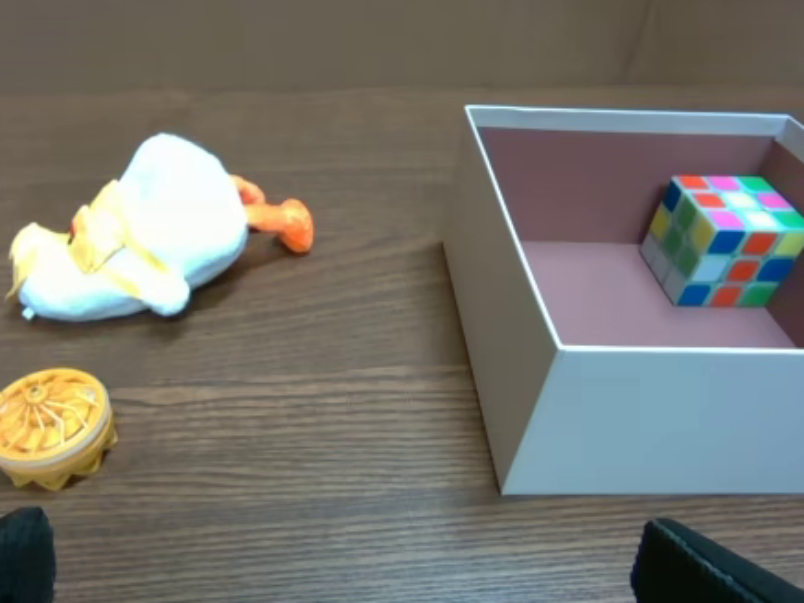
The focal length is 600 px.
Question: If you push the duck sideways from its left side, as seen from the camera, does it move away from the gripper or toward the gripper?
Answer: toward the gripper

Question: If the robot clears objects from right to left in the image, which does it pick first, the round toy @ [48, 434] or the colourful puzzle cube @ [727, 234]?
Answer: the colourful puzzle cube

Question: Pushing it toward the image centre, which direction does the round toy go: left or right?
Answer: right

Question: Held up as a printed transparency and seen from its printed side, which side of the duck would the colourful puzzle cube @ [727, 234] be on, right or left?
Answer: right

